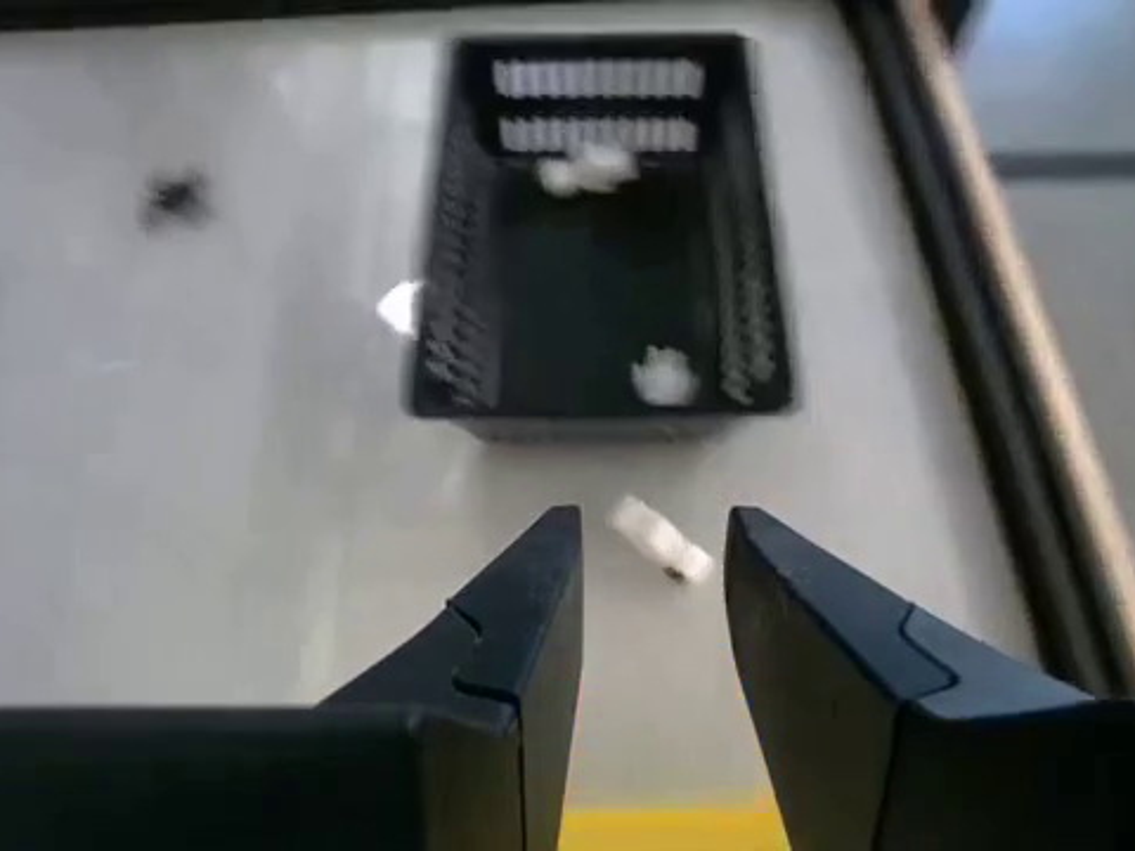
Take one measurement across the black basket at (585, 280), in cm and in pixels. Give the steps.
Physical span ≈ 10.9 cm
Edges: (431, 236), (769, 236)
Span in the image = 769 - 431 = 338 px
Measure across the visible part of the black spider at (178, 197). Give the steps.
Physical span ≈ 2.5 cm
Edges: (145, 201), (206, 194)
Span in the image = √((206 - 145)² + (201 - 194)²) = 61 px
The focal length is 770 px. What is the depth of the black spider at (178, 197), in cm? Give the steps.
Depth = focal length × physical span / span in the image = 770 × 2.5 / 61 = 31.6 cm
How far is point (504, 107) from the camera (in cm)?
29.7
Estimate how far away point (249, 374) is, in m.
0.282
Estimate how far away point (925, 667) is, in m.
0.064
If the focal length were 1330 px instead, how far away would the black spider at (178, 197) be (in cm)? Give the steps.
Depth = focal length × physical span / span in the image = 1330 × 2.5 / 61 = 54.5 cm
